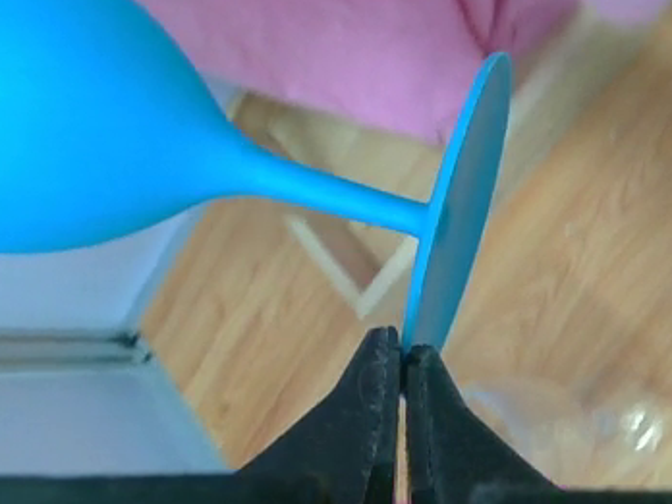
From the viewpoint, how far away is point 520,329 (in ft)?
1.684

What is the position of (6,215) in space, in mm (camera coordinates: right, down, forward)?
(-68, -8, 164)

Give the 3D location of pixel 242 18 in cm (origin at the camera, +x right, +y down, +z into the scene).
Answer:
(-6.5, -16.5, 54.3)

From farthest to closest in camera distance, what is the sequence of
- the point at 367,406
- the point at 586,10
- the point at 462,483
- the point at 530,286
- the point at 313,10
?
the point at 313,10, the point at 530,286, the point at 586,10, the point at 367,406, the point at 462,483

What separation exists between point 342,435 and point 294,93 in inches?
20.12

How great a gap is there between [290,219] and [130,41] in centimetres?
42.5

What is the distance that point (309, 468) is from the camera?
8.5 centimetres

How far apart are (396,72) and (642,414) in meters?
0.299

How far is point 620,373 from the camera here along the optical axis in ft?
1.523

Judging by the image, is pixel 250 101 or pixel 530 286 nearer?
pixel 530 286

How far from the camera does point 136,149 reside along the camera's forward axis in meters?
0.161

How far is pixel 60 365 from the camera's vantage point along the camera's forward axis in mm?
777

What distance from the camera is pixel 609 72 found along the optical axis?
19.09 inches

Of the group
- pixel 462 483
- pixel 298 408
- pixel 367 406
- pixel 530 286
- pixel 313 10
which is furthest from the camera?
pixel 298 408

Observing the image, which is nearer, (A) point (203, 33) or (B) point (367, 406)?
(B) point (367, 406)

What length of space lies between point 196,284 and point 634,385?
0.431m

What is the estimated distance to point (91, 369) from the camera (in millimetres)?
801

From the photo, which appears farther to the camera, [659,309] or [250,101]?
[250,101]

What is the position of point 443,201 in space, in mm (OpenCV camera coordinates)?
(21, -10, 147)

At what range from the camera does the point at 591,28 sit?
0.445 m

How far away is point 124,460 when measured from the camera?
2.364 ft

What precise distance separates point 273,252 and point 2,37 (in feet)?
1.725

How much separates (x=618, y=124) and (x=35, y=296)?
54.8cm
